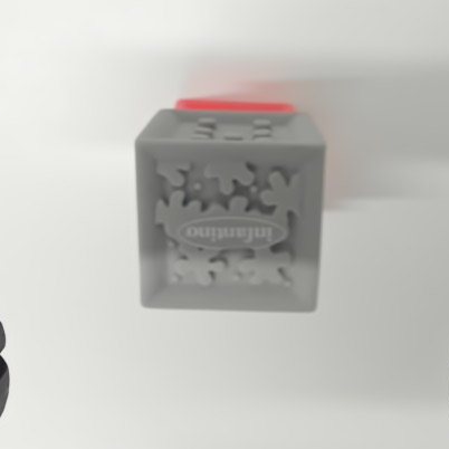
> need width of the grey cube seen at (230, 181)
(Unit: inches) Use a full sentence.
In reality, the grey cube seen at (230, 181) is 2.1 inches wide.
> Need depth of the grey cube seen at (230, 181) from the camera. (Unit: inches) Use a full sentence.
The z-distance from the camera to the grey cube seen at (230, 181) is 6.5 inches.
